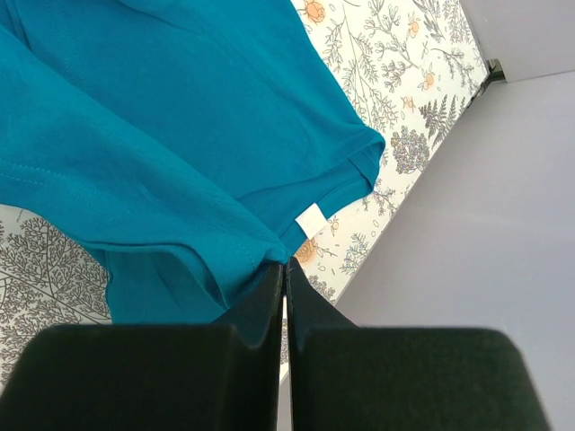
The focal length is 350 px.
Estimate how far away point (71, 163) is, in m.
0.18
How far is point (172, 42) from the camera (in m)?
0.24
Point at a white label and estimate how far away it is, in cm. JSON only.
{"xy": [312, 220], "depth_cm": 32.2}
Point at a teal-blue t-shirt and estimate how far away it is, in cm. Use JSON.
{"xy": [172, 129], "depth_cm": 24.7}
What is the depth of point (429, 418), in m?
0.03
